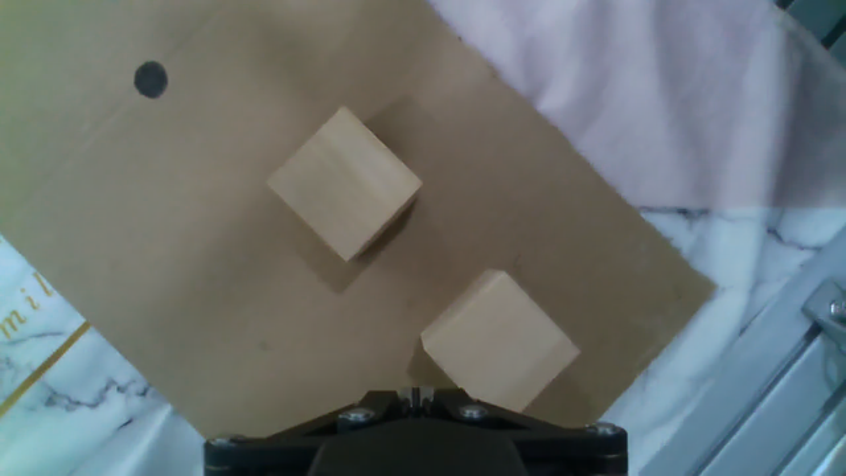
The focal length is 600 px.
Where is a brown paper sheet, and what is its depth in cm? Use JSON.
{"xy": [266, 329], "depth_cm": 37.4}
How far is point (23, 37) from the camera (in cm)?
37.3
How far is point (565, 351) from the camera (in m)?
0.32
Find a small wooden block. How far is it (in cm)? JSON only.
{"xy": [345, 183], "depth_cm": 32.0}
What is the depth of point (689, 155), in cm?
39.4
